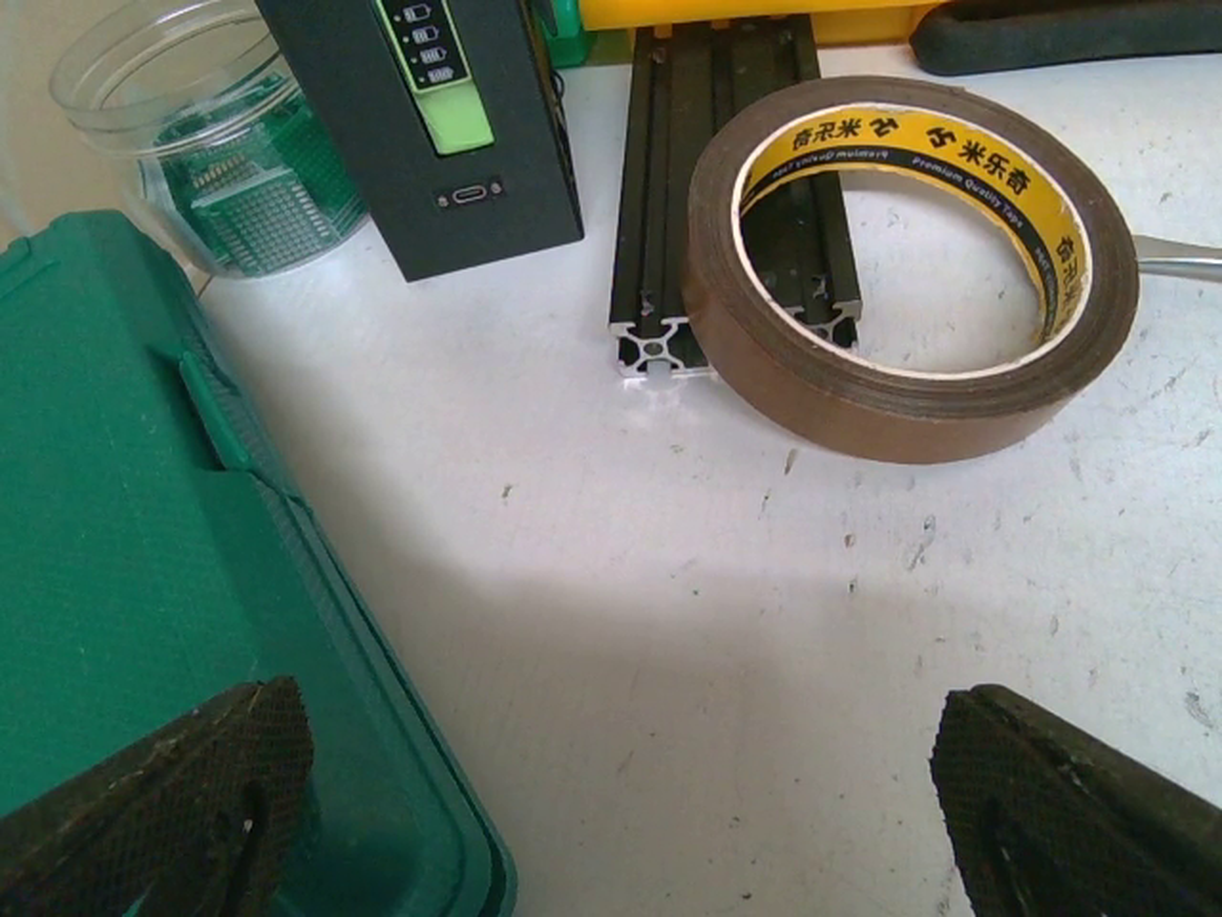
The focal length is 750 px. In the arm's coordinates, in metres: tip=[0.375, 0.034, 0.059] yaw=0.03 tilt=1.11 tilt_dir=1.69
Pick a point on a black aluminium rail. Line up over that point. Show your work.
Black aluminium rail: pixel (661, 191)
Where the gripper would land: (679, 816)
Gap right in the picture ≈ 0.005 m (measured parallel to the ground, though from here the point appears left of the landing spot)
Gap up in the picture ≈ 0.158 m
Picture right, in the arm's axes = (cos(yaw), sin(yaw)) = (cos(0.03), sin(0.03)) = (1.000, 0.030)
Picture up, in the arm's axes = (-sin(yaw), cos(yaw)) = (-0.030, 1.000)
Move = gap right × picture right + gap up × picture up = 0.005 × (1.000, 0.030) + 0.158 × (-0.030, 1.000) = (0.000, 0.158) m
New position = tip + move = (0.375, 0.034) + (0.000, 0.158) = (0.375, 0.192) m
Distance to move = √(0.000² + 0.158²) = 0.158 m
Already lined up (within 0.02 m)? 0.158 ≥ 0.02, so no
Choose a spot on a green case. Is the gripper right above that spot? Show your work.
Green case: pixel (113, 574)
Where the gripper would land: (679, 816)
Gap right in the picture ≈ -0.091 m
Gap up in the picture ≈ 0.031 m
Picture right, in the arm's axes = (cos(yaw), sin(yaw)) = (cos(0.03), sin(0.03)) = (1.000, 0.030)
Picture up, in the arm's axes = (-sin(yaw), cos(yaw)) = (-0.030, 1.000)
Move = gap right × picture right + gap up × picture up = -0.091 × (1.000, 0.030) + 0.031 × (-0.030, 1.000) = (-0.092, 0.028) m
New position = tip + move = (0.375, 0.034) + (-0.092, 0.028) = (0.283, 0.062) m
Distance to move = √((-0.092)² + 0.028²) = 0.096 m
Lined up (within 0.02 m)? 0.096 ≥ 0.02, so no
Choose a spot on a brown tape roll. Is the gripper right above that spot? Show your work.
Brown tape roll: pixel (913, 268)
Where the gripper would land: (679, 816)
Gap right in the picture ≈ 0.069 m
Gap up in the picture ≈ 0.132 m
Picture right, in the arm's axes = (cos(yaw), sin(yaw)) = (cos(0.03), sin(0.03)) = (1.000, 0.030)
Picture up, in the arm's axes = (-sin(yaw), cos(yaw)) = (-0.030, 1.000)
Move = gap right × picture right + gap up × picture up = 0.069 × (1.000, 0.030) + 0.132 × (-0.030, 1.000) = (0.065, 0.134) m
New position = tip + move = (0.375, 0.034) + (0.065, 0.134) = (0.440, 0.168) m
Distance to move = √(0.065² + 0.134²) = 0.149 m
Lined up (within 0.02 m)? 0.149 ≥ 0.02, so no
